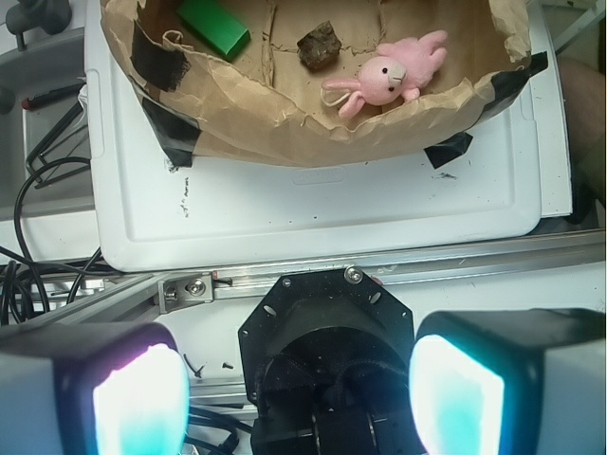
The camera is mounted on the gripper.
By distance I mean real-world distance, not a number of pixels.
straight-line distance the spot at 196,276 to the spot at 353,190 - 16.4 centimeters
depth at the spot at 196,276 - 28.5 centimeters
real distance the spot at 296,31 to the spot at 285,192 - 15.8 centimeters
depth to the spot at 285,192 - 29.1 centimeters
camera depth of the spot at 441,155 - 26.8 centimeters
